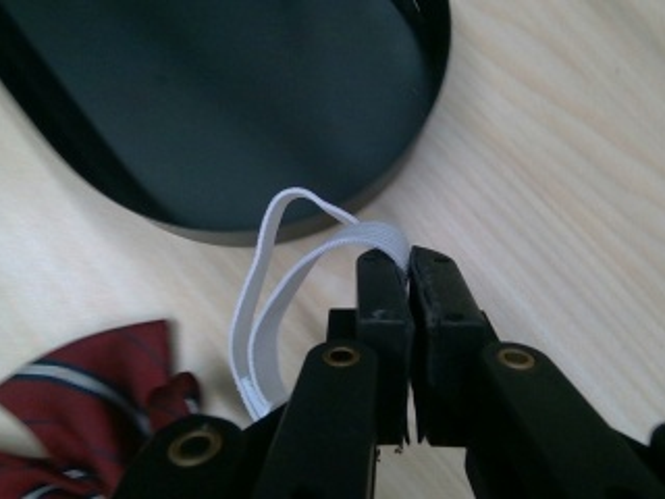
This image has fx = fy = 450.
<question>Tell me the distance from the camera to the spot at (281, 161). (in centimeters) Just the number.</question>
<answer>18.2</answer>
<question>What's the 3D distance the spot at (281, 161) to the spot at (262, 248) (centimeters)? Just the number.</question>
<answer>3.6</answer>
<question>Taking depth into account, what's the distance between the spot at (570, 344) and the spot at (612, 23) (centimeters)? Just the number.</question>
<answer>14.6</answer>
